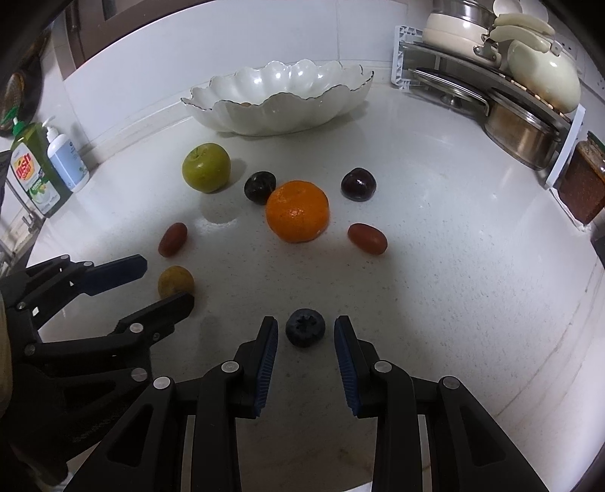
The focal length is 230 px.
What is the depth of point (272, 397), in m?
0.114
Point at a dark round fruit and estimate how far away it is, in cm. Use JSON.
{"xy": [305, 327], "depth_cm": 12.3}
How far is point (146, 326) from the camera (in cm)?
9.4
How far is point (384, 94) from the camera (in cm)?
37.4
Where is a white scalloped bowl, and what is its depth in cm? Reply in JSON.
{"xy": [278, 98], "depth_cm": 18.7}
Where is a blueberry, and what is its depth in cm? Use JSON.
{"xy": [261, 183], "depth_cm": 18.2}
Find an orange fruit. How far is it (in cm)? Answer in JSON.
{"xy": [297, 210], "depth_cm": 15.0}
